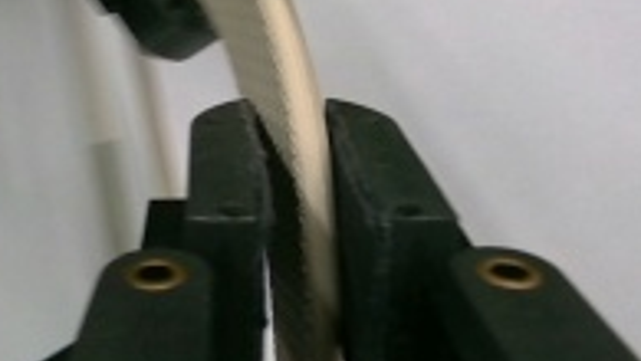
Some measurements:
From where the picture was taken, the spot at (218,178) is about 9 cm away.
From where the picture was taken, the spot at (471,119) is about 28 cm away.
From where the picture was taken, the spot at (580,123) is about 28 cm away.
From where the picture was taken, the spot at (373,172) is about 9 cm away.
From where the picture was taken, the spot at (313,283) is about 9 cm away.
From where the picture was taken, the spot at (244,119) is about 10 cm away.
